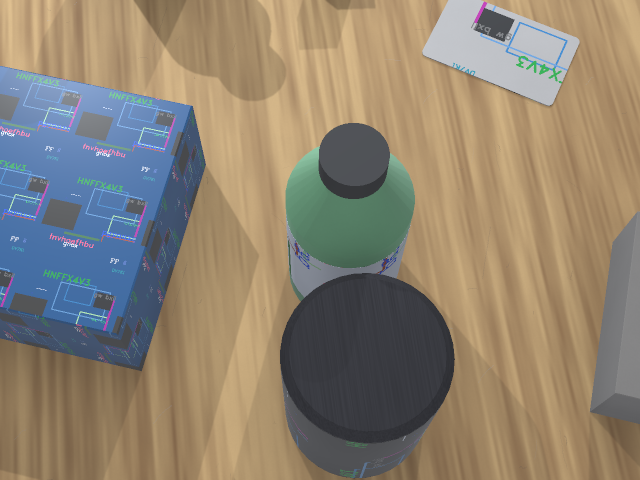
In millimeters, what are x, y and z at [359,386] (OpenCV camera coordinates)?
(16, 61, 382)

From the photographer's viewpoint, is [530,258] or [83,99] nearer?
[83,99]

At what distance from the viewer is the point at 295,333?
39.0cm

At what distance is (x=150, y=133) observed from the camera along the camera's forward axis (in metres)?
0.47

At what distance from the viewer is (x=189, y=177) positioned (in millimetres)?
508

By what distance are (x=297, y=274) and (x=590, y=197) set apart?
18.5cm

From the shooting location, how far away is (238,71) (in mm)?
567

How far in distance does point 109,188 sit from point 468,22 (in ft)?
0.84

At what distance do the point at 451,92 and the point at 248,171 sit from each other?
134 millimetres

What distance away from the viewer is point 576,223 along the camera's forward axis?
53.1 cm

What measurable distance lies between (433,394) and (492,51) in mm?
271

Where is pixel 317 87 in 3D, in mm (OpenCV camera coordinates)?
(-2, -93, 564)

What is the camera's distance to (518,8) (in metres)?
0.59

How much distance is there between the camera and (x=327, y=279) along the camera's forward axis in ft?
1.48

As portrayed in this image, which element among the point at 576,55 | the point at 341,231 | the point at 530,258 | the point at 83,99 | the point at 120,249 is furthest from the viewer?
the point at 576,55

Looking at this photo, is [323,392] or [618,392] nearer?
[323,392]

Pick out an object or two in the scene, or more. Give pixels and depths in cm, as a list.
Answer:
- bottle (347, 209): 40.2 cm

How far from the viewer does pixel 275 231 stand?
20.76 inches
